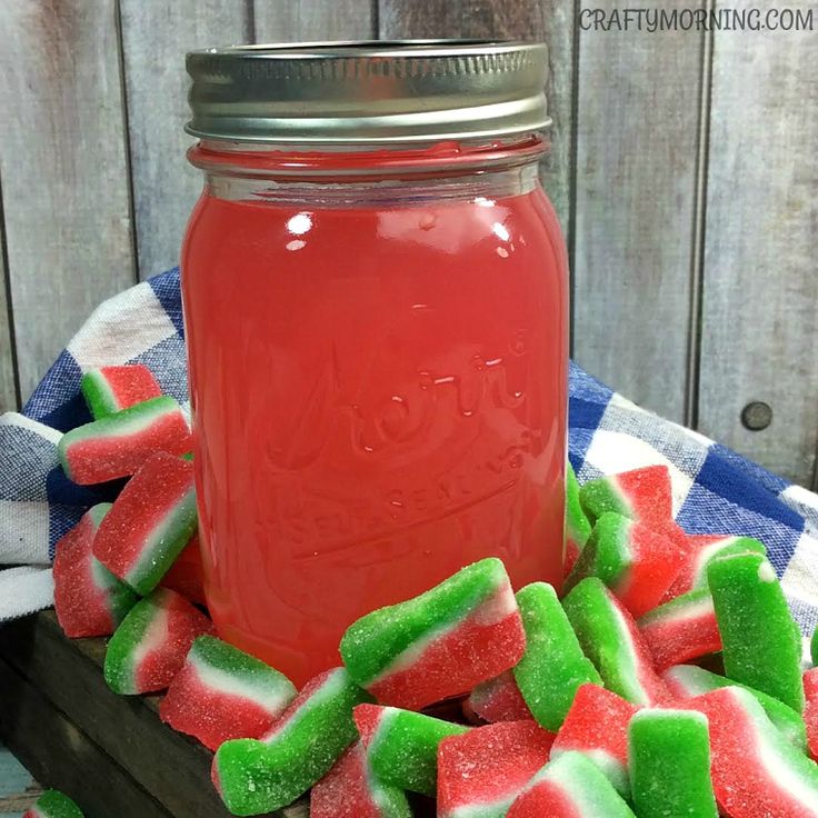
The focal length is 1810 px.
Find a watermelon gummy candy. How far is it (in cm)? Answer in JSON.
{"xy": [438, 638], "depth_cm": 34.4}
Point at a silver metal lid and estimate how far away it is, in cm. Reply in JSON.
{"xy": [369, 90], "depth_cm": 32.8}
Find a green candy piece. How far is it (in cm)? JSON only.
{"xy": [757, 628], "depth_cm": 35.9}
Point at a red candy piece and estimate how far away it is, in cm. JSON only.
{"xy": [599, 732], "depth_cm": 32.8}
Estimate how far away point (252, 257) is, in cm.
34.9
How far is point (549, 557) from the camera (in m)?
0.39
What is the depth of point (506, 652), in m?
0.35
